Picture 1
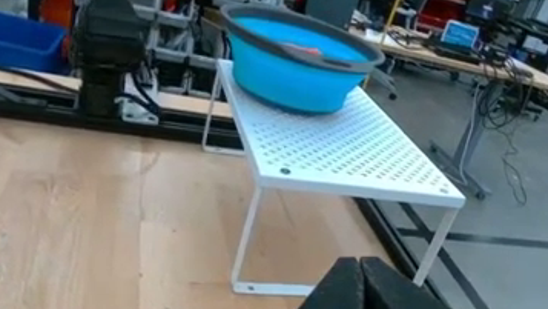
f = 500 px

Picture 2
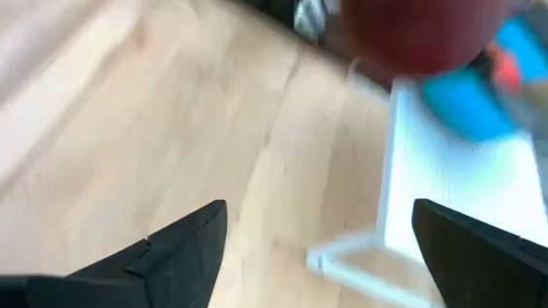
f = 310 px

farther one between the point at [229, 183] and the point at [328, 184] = the point at [328, 184]
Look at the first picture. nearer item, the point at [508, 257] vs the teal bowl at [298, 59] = the teal bowl at [298, 59]
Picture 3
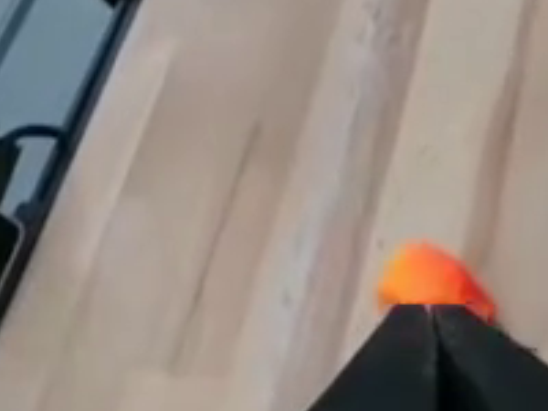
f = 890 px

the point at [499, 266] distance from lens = 282 millimetres
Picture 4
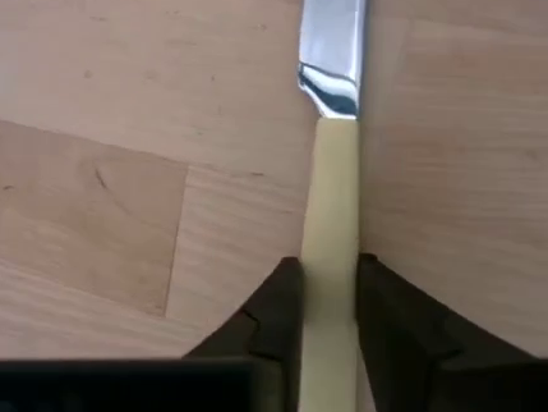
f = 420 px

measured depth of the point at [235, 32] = 79 millimetres
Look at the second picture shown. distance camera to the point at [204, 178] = 333 millimetres
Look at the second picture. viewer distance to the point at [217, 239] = 95 millimetres
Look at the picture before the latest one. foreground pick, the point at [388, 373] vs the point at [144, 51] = the point at [388, 373]
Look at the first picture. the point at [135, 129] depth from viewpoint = 733 millimetres
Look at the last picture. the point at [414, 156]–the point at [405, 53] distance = 19 millimetres
